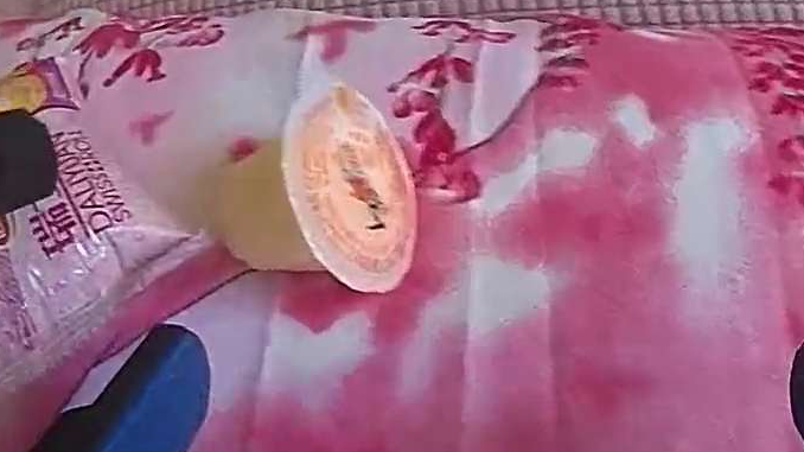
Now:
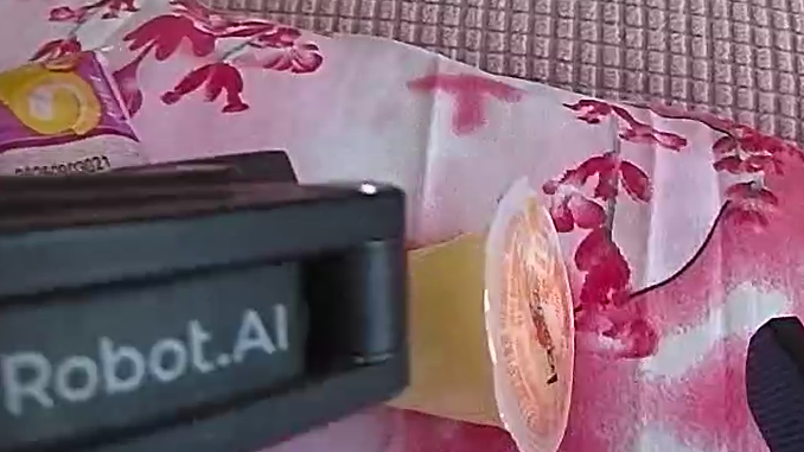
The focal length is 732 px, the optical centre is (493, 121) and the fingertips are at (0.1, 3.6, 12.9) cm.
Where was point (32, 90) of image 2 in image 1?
out of view
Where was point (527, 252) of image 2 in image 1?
[337, 130]
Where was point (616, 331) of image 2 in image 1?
[449, 184]
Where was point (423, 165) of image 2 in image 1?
[295, 91]
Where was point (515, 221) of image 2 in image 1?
[318, 107]
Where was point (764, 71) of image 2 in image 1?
out of view
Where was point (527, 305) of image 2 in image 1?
[338, 170]
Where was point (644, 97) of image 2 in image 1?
[490, 11]
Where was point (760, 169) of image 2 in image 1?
[576, 43]
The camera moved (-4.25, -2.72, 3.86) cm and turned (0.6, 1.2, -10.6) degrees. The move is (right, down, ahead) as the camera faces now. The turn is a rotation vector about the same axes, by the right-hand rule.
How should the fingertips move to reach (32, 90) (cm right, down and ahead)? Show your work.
Match in image 1: out of view, so can't triangulate
Estimated depth ~ 12.8 cm
Right of the camera ~ -9.4 cm
Down from the camera ~ -0.6 cm
Offset = (right, down, depth) - fingertips = (-9.4, -0.6, 12.8) - (0.1, 3.6, 12.9) = (-9.5, -4.2, -0.1) cm
Between the fingers? no
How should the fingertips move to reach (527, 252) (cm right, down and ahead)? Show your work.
Match in image 1: (337, 130)
Lens distortion: small
With the camera's turn undone = (337, 130) rotated by (-0.6, -1.2, 10.6) degrees = (321, 107)
Parallax in x = 321 - 527 = -206 px
Pixels from centre = 321 - 493 = -172 px
Depth = (focal length * move right - pixels from centre * move ahead) / parallax = (732 * (-4.25) - (-172) * 3.86) / (-206) = (-3111 - (-663.92)) / (-206) = -2447.08 / (-206) = 11.9 cm
Right of the camera = (x - centre x) * depth / focal length = (527 - 493) * 11.9 / 732 = 0.6 cm
Down from the camera = (y - centre y) * depth / focal length = (252 - 121) * 11.9 / 732 = 2.1 cm
Offset = (right, down, depth) - fingertips = (0.6, 2.1, 11.9) - (0.1, 3.6, 12.9) = (0.5, -1.5, -1.0) cm
Between the fingers? maybe
